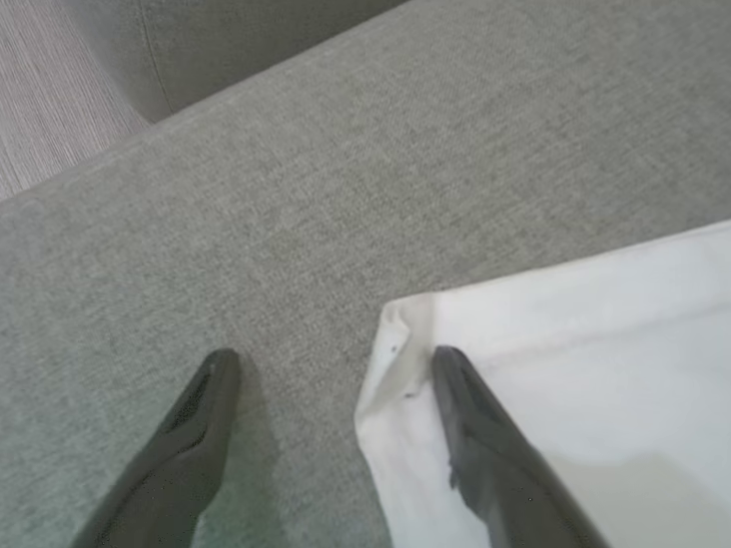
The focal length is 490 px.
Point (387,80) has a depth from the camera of 0.117 m.
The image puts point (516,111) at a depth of 0.117 m.
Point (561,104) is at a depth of 0.118 m.
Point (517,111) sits 0.117 m from the camera.
